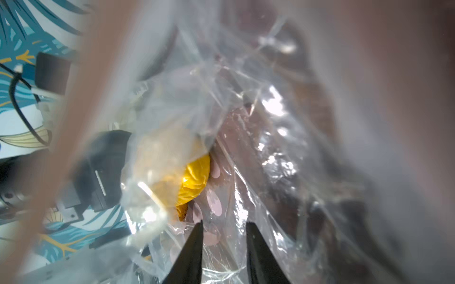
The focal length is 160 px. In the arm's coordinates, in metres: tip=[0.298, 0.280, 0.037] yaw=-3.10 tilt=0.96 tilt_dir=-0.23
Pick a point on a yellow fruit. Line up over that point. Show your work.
Yellow fruit: pixel (194, 179)
Spot straight below the gripper: (257, 212)
Gap right in the picture ≈ -0.049 m
Gap up in the picture ≈ 0.010 m
Picture right, in the arm's axes = (cos(yaw), sin(yaw)) = (cos(-3.10), sin(-3.10)) = (-0.999, -0.042)
Picture up, in the arm's axes = (-sin(yaw), cos(yaw)) = (0.042, -0.999)
Move = gap right × picture right + gap up × picture up = -0.049 × (-0.999, -0.042) + 0.010 × (0.042, -0.999) = (0.049, -0.008) m
New position = tip + move = (0.298, 0.280) + (0.049, -0.008) = (0.347, 0.272) m
Distance to move = √(0.049² + (-0.008)²) = 0.050 m
Lined up to begin with (within 0.02 m)? 0.050 ≥ 0.02, so no
